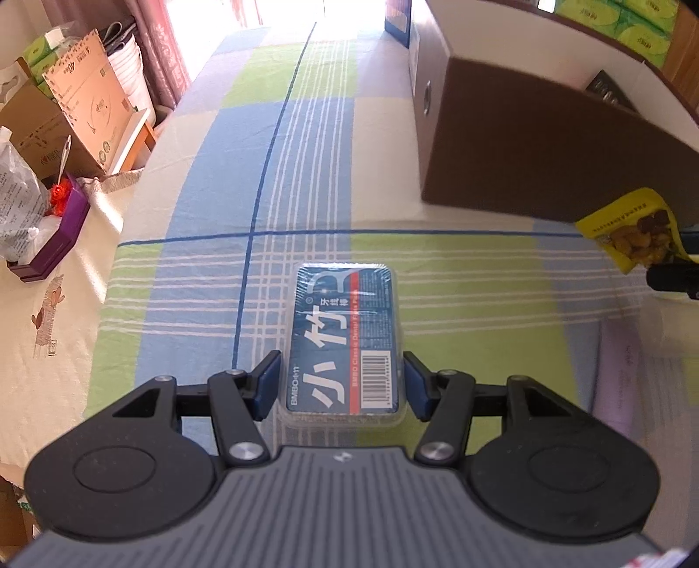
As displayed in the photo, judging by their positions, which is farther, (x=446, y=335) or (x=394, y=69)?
(x=394, y=69)

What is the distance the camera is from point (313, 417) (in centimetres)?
12.6

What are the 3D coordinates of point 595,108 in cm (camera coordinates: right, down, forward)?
(14.7, -9.9, 12.6)

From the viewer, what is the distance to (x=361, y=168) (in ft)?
0.843

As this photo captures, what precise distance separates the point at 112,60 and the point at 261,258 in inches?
47.44

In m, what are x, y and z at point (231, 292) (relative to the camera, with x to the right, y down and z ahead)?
(-0.075, 0.009, 0.211)

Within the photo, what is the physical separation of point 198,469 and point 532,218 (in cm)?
27.0

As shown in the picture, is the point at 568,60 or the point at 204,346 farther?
the point at 568,60

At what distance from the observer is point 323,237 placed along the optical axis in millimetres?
228

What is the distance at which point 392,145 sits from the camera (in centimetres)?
26.9

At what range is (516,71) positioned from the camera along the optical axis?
0.126 m

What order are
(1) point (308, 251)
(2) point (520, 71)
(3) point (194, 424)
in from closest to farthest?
(2) point (520, 71) < (3) point (194, 424) < (1) point (308, 251)

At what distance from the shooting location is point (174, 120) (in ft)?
1.010

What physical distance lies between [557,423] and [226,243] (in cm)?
22.6

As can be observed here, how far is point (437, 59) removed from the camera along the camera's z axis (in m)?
0.161

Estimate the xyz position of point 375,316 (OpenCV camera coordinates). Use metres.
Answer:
(0.015, 0.017, 0.148)

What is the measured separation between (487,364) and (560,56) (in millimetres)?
397

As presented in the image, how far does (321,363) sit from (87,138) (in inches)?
39.60

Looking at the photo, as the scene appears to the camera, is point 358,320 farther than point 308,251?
No

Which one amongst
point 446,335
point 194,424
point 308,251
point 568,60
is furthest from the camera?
point 568,60

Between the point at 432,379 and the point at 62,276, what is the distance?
2.683 ft

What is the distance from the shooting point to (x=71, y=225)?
1.901 feet

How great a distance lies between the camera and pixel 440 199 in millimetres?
230
